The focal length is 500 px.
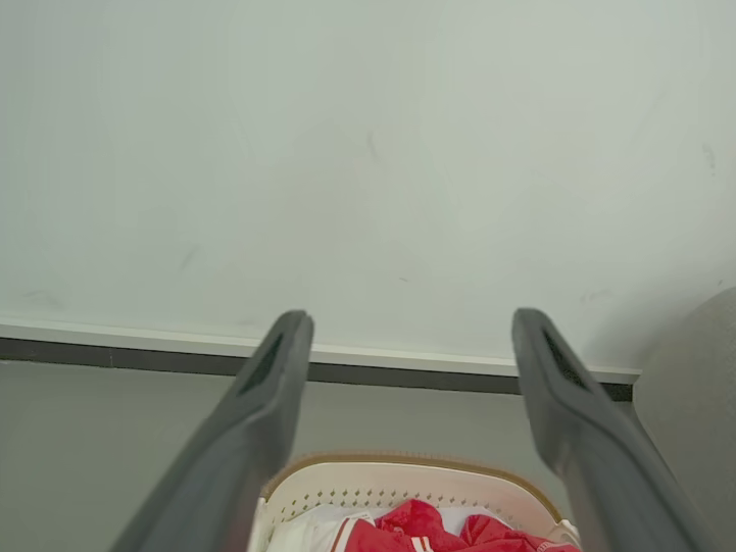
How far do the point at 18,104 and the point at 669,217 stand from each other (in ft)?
2.615

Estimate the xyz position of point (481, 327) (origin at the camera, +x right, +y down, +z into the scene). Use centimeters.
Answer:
(17.3, 7.7, 74.5)

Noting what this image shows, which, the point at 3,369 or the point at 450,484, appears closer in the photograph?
the point at 450,484

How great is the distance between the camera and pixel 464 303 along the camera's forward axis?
2.359 ft

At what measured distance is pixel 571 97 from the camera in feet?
1.860

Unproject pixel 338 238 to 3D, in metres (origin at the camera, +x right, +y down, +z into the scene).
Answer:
(-0.036, -0.049, 0.648)

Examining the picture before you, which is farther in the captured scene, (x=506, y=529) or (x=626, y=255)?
(x=626, y=255)

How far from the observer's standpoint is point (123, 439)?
2.086 feet

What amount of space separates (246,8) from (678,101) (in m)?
0.500

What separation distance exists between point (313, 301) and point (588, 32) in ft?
1.531

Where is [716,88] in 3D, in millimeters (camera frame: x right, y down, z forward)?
(417, -226, 566)

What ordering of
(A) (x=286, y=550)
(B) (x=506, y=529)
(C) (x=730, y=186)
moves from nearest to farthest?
(A) (x=286, y=550), (B) (x=506, y=529), (C) (x=730, y=186)

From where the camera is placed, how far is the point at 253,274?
67.1 cm

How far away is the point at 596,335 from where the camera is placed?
769 mm

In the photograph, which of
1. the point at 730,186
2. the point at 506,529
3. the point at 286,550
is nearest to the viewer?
the point at 286,550

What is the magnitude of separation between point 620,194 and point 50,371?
0.808 m

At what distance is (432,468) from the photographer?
1.640 feet

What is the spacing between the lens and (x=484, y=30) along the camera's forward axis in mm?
525

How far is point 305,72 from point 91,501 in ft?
1.726

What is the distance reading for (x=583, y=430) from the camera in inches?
2.89

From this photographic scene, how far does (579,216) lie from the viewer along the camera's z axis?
65.2 cm

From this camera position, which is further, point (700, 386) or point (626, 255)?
point (626, 255)

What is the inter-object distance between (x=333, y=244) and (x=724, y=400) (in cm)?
49.7
